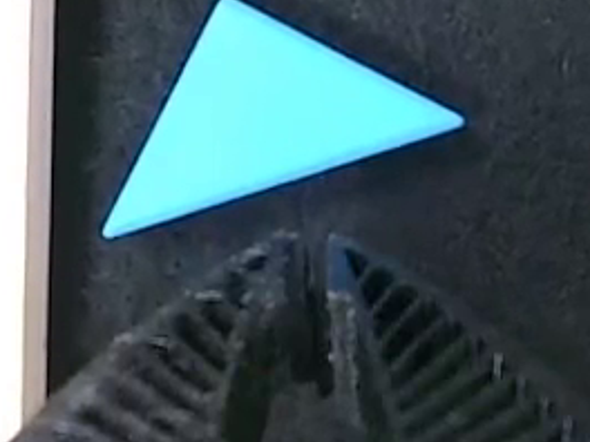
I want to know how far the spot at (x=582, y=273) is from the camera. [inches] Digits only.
5.2
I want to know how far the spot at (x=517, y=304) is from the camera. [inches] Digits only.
5.3
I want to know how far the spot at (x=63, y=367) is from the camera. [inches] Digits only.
5.6
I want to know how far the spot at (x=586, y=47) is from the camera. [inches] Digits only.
5.1
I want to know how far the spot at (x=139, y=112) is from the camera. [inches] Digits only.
5.4
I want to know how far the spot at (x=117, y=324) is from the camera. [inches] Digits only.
5.6
